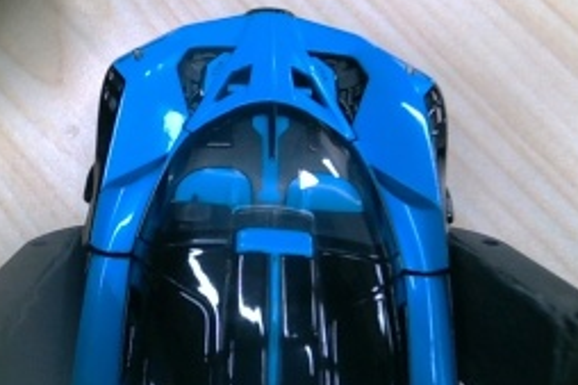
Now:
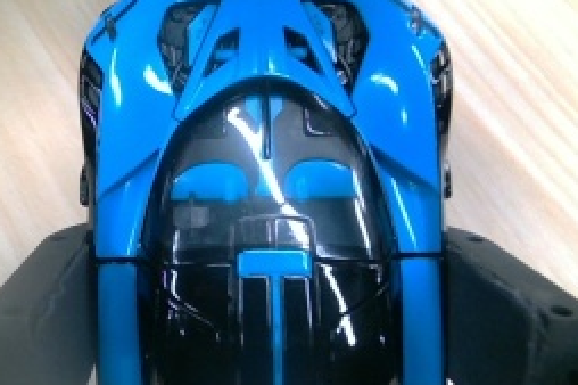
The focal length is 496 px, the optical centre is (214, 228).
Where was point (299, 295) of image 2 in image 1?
moved
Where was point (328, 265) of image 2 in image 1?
moved
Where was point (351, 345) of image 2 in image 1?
moved
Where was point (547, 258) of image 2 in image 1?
hidden
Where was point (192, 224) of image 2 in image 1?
moved
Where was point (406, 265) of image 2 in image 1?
moved
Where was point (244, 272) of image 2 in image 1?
moved
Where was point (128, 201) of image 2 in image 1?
moved
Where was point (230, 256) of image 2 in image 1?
moved
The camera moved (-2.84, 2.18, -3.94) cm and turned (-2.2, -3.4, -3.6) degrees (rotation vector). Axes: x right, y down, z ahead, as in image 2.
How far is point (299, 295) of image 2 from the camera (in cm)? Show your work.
Same point in image 1: it moved, so can't triangulate
Depth by eye ≈ 7.0 cm
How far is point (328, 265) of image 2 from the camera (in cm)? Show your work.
Same point in image 1: it moved, so can't triangulate
Depth by eye ≈ 7.3 cm
